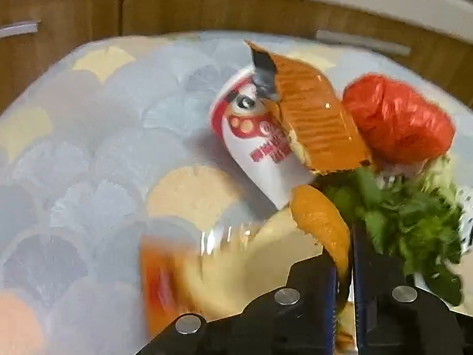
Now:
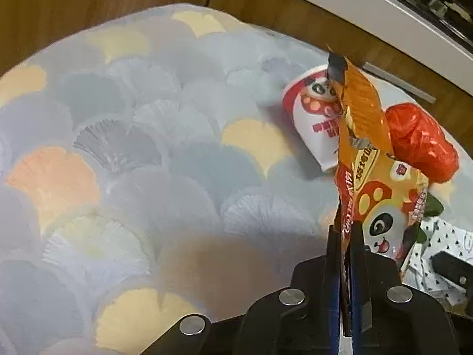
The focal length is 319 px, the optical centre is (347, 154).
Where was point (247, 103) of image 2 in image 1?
[172, 146]
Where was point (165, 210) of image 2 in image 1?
[108, 332]
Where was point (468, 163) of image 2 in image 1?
[465, 119]
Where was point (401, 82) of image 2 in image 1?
[365, 40]
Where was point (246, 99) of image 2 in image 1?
[170, 141]
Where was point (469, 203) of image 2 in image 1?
out of view
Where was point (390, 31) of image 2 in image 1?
out of view
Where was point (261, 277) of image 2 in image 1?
out of view
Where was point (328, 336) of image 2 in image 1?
on the gripper
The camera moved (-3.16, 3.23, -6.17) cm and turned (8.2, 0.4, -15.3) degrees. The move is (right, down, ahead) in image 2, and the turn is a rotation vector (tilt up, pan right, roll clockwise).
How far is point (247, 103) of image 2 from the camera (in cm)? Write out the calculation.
Same point in image 1: (172, 146)
Lens distortion: too large to triangulate
Depth ~ 24.3 cm
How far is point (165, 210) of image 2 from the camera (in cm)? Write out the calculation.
Same point in image 1: (108, 332)
Lens distortion: too large to triangulate
Depth ~ 14.6 cm
